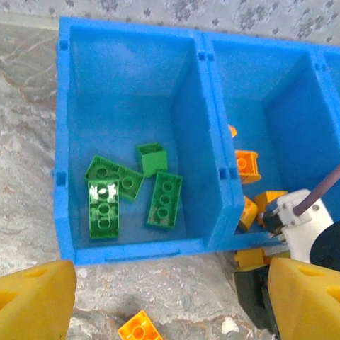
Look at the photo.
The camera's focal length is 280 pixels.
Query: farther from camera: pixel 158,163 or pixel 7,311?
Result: The more distant is pixel 158,163.
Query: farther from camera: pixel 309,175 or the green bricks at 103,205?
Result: The more distant is pixel 309,175.
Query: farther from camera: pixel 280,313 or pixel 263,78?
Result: The more distant is pixel 263,78.
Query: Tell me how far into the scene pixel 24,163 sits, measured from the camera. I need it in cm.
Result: Maybe 32.7 centimeters.
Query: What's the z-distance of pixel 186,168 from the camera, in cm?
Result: It's about 34.3 centimeters away.
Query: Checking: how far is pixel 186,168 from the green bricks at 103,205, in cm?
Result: About 10.9 centimeters apart.
